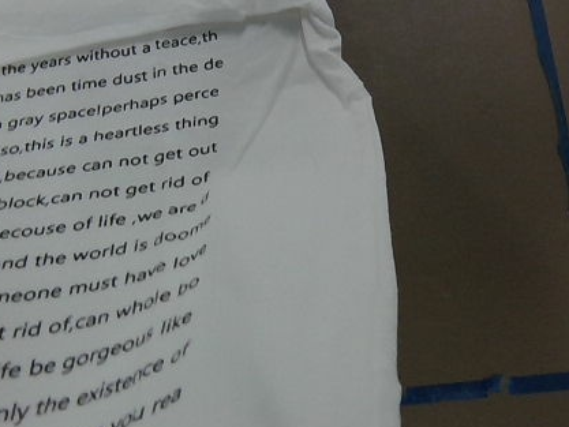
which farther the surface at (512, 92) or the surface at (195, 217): surface at (512, 92)
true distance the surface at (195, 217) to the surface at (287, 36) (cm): 15
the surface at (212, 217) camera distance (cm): 34
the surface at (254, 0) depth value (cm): 42
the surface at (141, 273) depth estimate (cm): 33
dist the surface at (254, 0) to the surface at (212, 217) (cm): 16
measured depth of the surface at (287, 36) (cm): 41
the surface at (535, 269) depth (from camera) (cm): 38
